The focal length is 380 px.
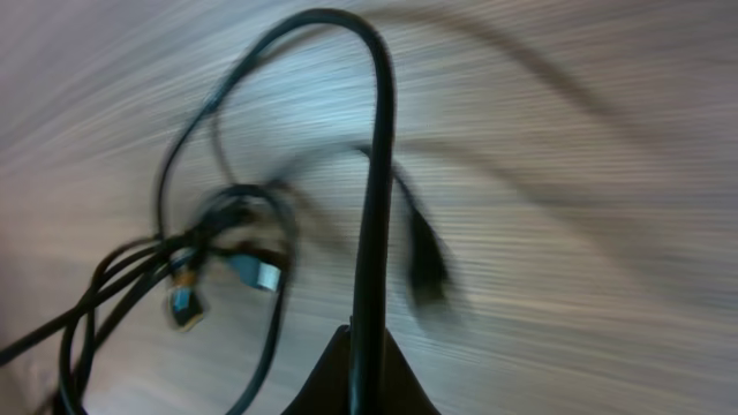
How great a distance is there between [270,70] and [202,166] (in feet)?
0.289

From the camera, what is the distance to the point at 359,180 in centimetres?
18.4

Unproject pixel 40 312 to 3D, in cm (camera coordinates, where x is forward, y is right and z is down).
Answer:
(51.8, -45.4, 14.9)

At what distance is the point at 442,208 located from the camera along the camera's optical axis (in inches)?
6.53

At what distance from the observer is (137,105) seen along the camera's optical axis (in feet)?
0.865

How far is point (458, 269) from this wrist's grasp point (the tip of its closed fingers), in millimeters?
87

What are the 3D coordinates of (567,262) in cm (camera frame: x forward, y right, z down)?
(14.5, 7.9, 2.2)

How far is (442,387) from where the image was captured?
0.194 m

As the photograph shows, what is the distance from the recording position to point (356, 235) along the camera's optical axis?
0.195 m

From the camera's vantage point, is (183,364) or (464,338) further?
(183,364)

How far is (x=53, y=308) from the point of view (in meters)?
0.485

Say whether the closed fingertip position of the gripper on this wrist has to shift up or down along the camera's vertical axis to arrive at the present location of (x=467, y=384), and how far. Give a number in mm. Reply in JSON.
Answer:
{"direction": "down", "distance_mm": 53}

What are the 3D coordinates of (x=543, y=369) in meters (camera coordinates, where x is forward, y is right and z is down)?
(0.162, 0.078, 0.071)

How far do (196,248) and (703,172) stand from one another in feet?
0.917

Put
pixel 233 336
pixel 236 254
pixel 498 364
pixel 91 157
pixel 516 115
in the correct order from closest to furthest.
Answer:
pixel 516 115, pixel 498 364, pixel 236 254, pixel 233 336, pixel 91 157

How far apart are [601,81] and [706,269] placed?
0.072 meters

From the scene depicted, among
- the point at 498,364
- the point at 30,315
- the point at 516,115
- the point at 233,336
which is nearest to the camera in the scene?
the point at 516,115

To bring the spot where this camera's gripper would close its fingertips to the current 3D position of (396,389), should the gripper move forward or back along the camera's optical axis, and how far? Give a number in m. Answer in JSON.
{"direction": "back", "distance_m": 0.033}

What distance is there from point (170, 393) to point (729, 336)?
427 millimetres

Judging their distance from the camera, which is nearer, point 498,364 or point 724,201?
point 724,201

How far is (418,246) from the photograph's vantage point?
0.582 feet

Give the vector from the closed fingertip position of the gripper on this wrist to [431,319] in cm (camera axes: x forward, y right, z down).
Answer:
(9.0, 3.3, 2.1)

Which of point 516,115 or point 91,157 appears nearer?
point 516,115

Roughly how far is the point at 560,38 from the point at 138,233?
1.077ft

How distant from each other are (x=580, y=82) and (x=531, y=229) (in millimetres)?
57

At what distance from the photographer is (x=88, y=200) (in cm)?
34.6

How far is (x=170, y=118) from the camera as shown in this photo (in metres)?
0.248
